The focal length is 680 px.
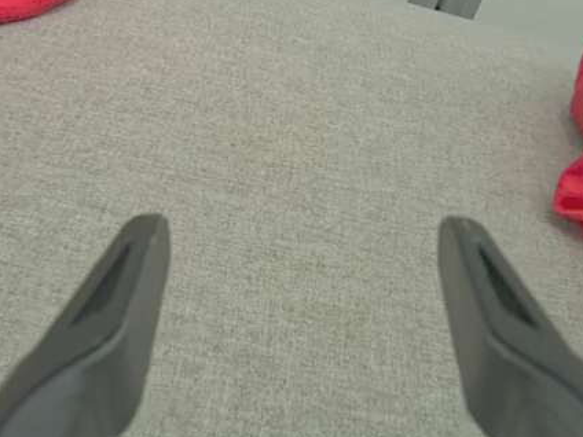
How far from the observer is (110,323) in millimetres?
82

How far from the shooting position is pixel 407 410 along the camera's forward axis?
19.0 cm

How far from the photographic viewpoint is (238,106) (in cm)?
27.2

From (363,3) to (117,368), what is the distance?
0.357 meters

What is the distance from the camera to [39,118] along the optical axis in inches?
9.46

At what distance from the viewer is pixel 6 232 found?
201 millimetres

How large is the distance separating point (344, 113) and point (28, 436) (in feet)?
0.769

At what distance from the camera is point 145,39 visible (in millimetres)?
296

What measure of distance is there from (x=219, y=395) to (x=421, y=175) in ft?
0.423

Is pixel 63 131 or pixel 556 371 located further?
pixel 63 131

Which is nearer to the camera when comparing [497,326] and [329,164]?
[497,326]

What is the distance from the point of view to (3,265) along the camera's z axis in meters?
0.193

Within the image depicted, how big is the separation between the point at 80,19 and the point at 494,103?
198mm

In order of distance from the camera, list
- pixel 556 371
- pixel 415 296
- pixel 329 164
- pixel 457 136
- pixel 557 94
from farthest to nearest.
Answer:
pixel 557 94 > pixel 457 136 > pixel 329 164 > pixel 415 296 > pixel 556 371

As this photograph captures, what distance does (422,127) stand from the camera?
293 millimetres

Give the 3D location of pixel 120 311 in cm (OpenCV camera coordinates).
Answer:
(-2.1, 1.2, 8.4)

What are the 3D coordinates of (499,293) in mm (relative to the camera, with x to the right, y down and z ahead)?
(28, 10, 89)

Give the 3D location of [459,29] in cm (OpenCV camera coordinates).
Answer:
(10.3, -11.5, 40.5)

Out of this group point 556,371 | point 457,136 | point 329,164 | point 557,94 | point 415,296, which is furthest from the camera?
point 557,94

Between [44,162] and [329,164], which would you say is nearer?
[44,162]

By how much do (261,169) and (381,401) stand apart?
9.7 centimetres

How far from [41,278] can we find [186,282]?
0.042 metres

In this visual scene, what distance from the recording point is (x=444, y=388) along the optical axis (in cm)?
19.7
